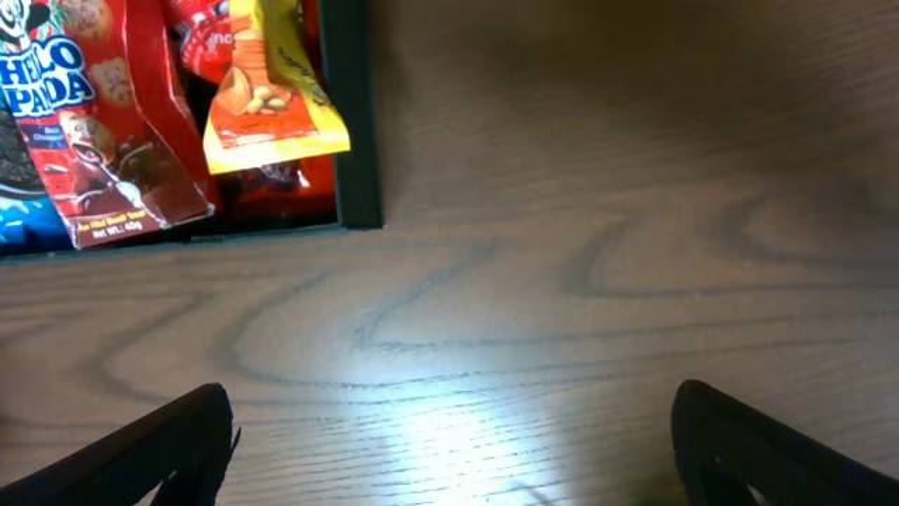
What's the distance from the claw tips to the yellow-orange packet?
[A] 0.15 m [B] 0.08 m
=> [A] 0.15 m
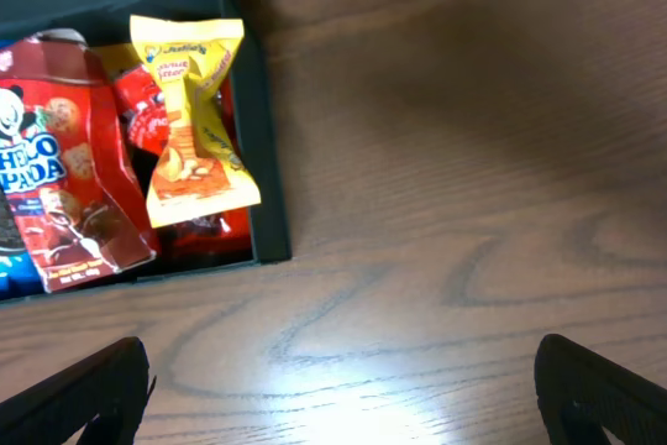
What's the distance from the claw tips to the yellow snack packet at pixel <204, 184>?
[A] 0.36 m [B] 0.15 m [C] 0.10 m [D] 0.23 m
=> [B] 0.15 m
